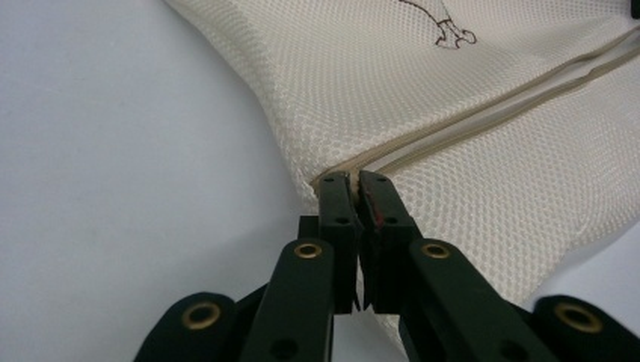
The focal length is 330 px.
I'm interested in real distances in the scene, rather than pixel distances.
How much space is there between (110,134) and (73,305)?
8.8cm

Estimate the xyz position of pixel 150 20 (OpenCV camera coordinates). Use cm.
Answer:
(-12.0, -11.4, 23.0)

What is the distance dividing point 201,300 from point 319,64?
0.177m

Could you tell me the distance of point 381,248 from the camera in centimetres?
7.8

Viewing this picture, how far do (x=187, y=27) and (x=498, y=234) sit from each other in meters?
0.237

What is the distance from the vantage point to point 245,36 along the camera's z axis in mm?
180

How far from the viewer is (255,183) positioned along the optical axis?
0.170m

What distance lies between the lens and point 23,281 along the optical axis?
12.9cm

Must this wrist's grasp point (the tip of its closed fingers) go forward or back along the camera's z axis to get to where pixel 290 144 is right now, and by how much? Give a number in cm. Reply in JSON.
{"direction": "forward", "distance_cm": 3.8}

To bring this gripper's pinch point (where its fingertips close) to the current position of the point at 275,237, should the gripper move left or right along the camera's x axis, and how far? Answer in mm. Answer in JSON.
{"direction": "left", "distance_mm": 31}

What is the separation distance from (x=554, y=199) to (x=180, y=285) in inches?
7.67

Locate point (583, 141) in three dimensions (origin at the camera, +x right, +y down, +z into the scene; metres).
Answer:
(0.172, -0.026, 0.212)

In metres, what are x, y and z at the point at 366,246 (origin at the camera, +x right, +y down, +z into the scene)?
(0.012, 0.017, 0.087)

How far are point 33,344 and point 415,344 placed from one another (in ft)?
0.444

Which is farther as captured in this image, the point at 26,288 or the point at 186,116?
the point at 186,116

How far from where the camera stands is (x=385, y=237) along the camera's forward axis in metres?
0.078

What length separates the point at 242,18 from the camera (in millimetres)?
186

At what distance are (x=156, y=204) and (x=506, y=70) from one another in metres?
0.241

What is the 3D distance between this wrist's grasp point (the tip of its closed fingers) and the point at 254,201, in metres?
0.066

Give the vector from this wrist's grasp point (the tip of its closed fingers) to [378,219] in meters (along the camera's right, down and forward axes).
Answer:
(0.005, 0.002, -0.032)

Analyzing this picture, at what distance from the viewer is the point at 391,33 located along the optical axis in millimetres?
245

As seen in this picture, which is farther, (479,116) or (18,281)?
(479,116)

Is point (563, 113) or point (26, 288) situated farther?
point (563, 113)

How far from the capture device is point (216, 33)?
0.195m

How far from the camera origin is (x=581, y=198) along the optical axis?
7.22 inches
